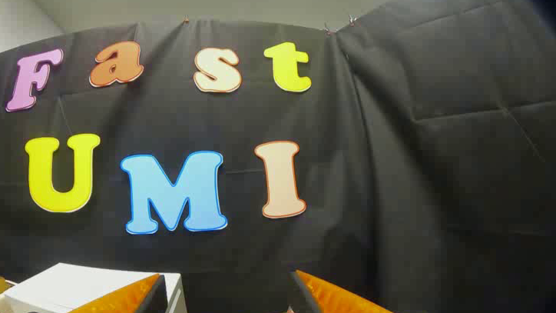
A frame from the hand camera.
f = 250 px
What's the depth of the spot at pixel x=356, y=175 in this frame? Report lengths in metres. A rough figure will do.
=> 0.82 m.
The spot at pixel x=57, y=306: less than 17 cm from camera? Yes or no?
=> No.
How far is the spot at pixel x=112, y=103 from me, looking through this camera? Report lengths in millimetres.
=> 684 mm.
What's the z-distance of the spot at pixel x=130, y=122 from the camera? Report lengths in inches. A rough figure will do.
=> 28 in.
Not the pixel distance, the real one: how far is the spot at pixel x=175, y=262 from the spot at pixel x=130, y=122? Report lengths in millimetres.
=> 553 mm.
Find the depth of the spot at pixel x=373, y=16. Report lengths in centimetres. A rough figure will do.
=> 78 cm.
